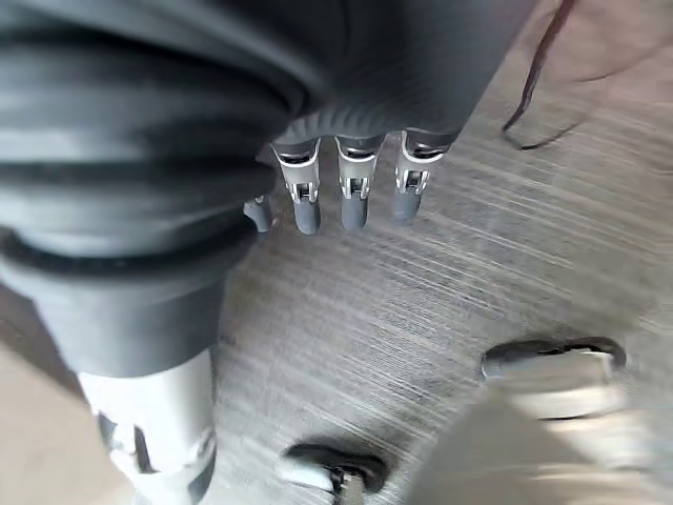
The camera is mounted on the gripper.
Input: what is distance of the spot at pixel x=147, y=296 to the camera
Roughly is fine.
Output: 5 cm
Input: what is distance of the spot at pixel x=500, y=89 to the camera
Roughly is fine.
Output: 59 cm
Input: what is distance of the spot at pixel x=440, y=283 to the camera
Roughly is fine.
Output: 60 cm
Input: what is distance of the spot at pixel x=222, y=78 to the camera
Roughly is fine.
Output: 5 cm
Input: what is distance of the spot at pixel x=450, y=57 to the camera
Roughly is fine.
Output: 8 cm
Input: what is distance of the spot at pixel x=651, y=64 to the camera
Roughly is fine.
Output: 55 cm
